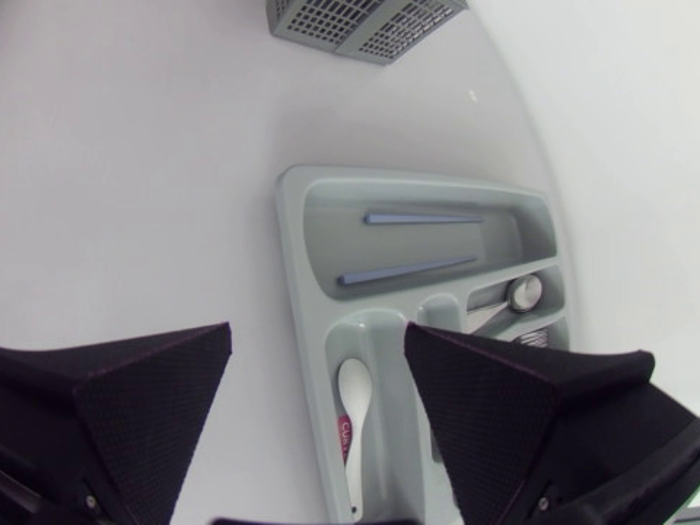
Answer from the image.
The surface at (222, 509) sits 152 mm from the camera.
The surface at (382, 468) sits 218 mm from the camera.
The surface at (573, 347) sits 533 mm from the camera.
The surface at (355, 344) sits 225 mm from the camera.
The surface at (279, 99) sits 228 mm from the camera.
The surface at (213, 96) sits 196 mm from the camera.
